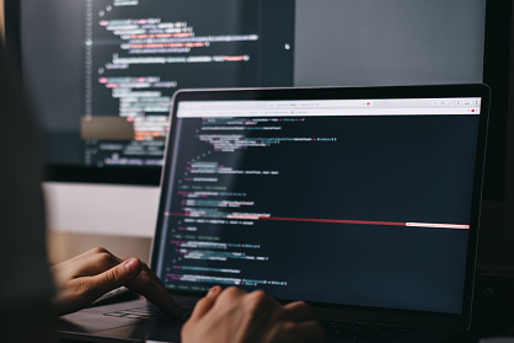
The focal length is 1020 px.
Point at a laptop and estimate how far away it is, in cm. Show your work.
Position in the image: (319, 214)
Endpoints: (60, 321), (481, 185)
Size in the image = √((481 − 60)² + (321 − 185)²) = 442 px
Physical size ≈ 44.8 cm
Distance from the camera = focal length × physical size / size in the image = 1020 × 44.8 / 442 = 103.4 cm
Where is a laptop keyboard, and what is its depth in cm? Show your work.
Position in the image: (327, 325)
Endpoints: (106, 312), (413, 330)
Size in the image = √((413 − 106)² + (330 − 312)²) = 308 px
Physical size ≈ 27.9 cm
Distance from the camera = focal length × physical size / size in the image = 1020 × 27.9 / 308 = 92.4 cm
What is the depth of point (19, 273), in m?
0.649
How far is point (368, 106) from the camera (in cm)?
104.4
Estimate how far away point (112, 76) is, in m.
1.254
